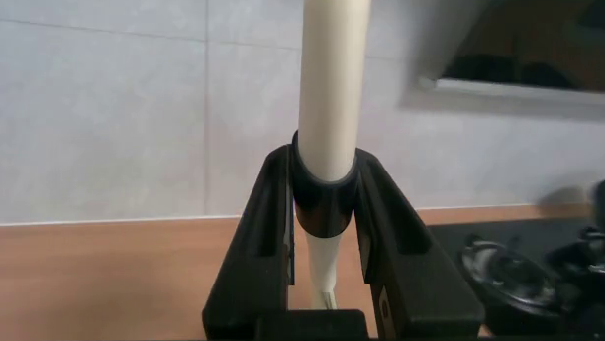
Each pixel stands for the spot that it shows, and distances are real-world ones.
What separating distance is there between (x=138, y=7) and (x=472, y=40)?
55.3 cm

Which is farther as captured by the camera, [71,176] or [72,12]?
[71,176]

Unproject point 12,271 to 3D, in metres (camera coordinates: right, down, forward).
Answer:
(-0.491, 0.170, 0.530)

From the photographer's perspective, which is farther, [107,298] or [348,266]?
[348,266]

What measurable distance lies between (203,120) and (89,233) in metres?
0.319

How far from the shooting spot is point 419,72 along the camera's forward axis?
72.3 centimetres

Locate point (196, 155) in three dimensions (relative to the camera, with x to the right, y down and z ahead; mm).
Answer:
(-226, -33, 685)

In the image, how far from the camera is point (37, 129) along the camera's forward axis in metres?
0.574

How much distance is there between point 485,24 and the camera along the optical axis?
0.523 metres

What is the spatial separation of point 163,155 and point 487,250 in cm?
75.3

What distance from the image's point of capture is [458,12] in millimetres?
668

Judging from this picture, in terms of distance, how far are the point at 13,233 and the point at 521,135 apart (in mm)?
1226

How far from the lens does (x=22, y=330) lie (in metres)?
0.452

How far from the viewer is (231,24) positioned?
57.0 centimetres

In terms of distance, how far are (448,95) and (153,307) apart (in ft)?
2.510

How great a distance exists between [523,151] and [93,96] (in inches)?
42.22

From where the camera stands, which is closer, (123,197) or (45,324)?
(45,324)

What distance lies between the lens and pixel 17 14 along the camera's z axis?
0.483 metres

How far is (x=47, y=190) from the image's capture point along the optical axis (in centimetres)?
64.0

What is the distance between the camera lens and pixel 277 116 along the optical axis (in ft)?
2.255

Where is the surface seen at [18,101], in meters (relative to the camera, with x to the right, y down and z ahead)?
(-0.490, -0.119, 0.544)
